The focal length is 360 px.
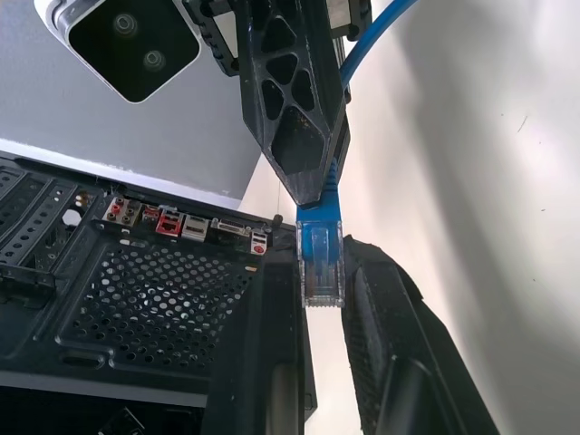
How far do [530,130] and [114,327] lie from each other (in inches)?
9.65

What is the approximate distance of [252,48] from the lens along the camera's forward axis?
9.5 cm

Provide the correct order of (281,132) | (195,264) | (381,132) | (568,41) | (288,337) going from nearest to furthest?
(288,337), (281,132), (568,41), (381,132), (195,264)

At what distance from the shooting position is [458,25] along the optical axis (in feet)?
0.606

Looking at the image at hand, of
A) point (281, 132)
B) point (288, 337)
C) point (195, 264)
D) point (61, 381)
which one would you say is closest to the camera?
point (288, 337)

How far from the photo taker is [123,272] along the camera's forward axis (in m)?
0.263

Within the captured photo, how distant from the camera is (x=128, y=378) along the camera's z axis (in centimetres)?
20.4

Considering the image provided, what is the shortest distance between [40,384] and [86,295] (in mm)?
60

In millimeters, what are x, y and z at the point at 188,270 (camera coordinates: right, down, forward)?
(-81, 41, 285)

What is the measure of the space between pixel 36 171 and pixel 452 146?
32.9 cm

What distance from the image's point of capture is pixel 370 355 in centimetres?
6.8

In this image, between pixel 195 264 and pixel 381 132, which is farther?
pixel 195 264

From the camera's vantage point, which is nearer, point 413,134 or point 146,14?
point 146,14

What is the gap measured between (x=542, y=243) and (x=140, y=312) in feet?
0.757

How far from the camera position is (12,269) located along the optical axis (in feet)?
0.723

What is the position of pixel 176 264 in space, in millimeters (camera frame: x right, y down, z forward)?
(-92, 36, 288)

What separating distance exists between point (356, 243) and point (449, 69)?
0.459 ft

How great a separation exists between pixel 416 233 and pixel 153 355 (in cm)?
17.2

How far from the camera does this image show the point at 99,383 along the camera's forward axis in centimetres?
19.8

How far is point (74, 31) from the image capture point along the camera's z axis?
0.118 meters

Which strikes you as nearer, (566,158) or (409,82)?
(566,158)

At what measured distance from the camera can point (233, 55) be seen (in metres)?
0.132

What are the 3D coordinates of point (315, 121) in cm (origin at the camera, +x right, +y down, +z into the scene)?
(0.7, -2.6, 9.3)
